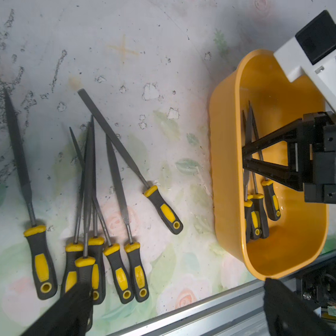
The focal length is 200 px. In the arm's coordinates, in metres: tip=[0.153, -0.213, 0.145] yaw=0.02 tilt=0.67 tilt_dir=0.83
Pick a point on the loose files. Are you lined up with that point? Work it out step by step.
Loose files: at (95, 226)
Where the gripper would land, going straight down: (117, 216)
Gap right in the image: about -0.022 m
Gap up in the image: about -0.007 m
Image right, in the arm's axes = (cos(yaw), sin(yaw)) = (cos(0.02), sin(0.02)) = (1.000, 0.020)
Image up, in the arm's axes = (-sin(yaw), cos(yaw)) = (-0.020, 1.000)
Move = gap right * image right + gap up * image up = -0.022 * (1.000, 0.020) + (-0.007) * (-0.020, 1.000) = (-0.022, -0.007) m
Target = tip + move = (0.153, -0.213) + (-0.022, -0.007) = (0.131, -0.220) m
Length of the move = sqrt((-0.022)^2 + (-0.007)^2) = 0.023 m
Lined up (within 0.02 m)? 0.023 >= 0.02, so no
